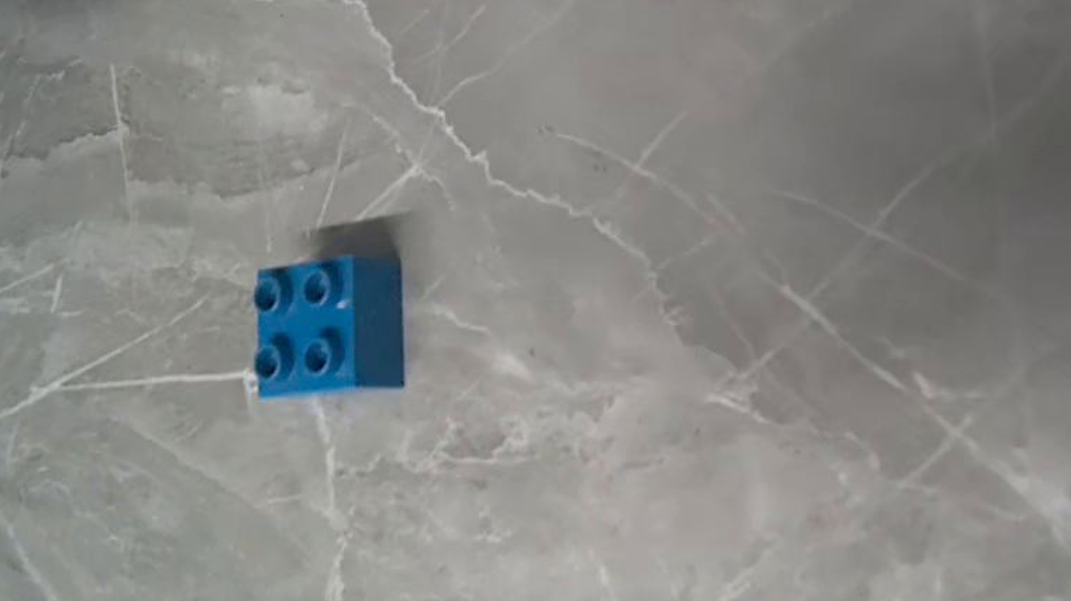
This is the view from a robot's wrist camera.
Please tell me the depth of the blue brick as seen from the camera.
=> 23.6 cm
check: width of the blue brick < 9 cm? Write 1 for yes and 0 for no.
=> 1
